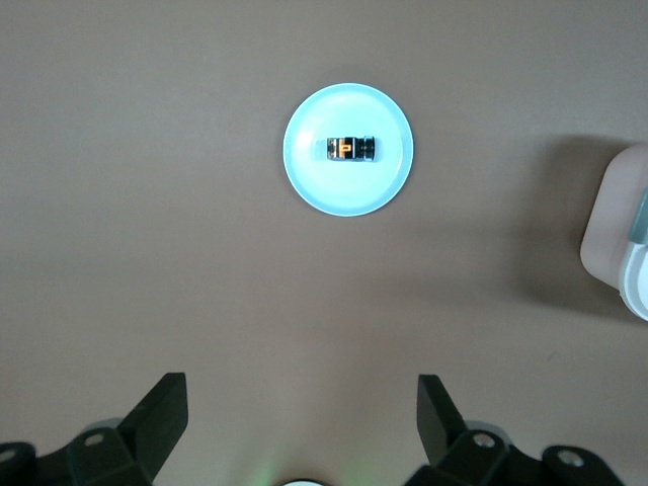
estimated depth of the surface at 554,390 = 631 mm
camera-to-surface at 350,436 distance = 668 mm
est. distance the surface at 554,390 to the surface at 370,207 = 425 mm
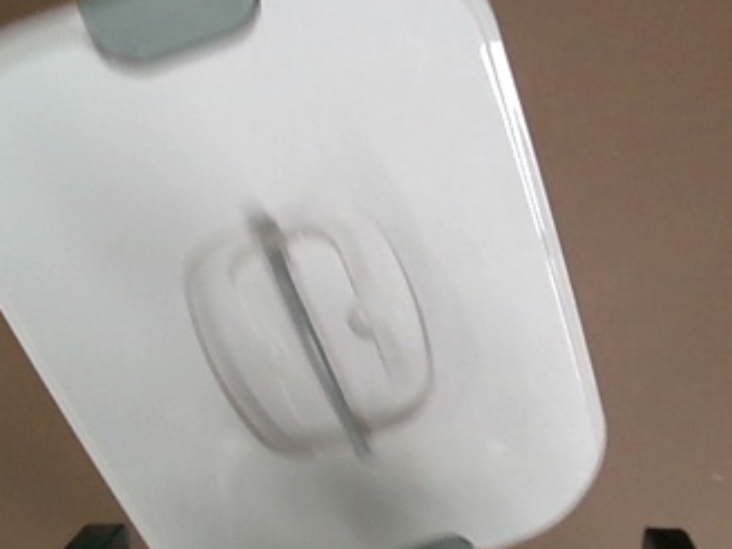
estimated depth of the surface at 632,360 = 609 mm
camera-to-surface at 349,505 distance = 441 mm
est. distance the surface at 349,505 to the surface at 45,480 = 255 mm
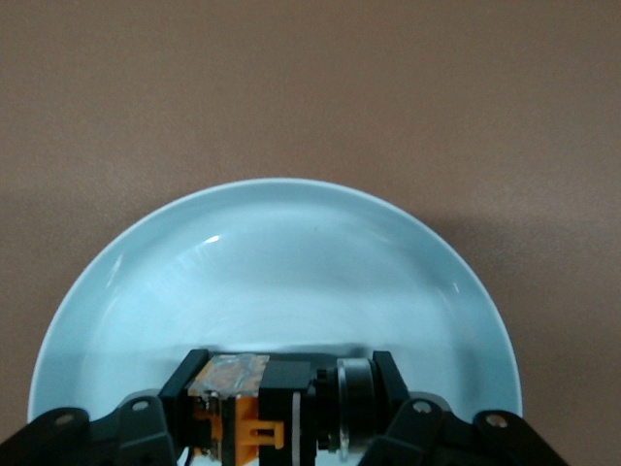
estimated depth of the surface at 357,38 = 157 mm
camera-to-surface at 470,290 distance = 145 mm
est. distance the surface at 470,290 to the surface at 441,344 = 25 mm
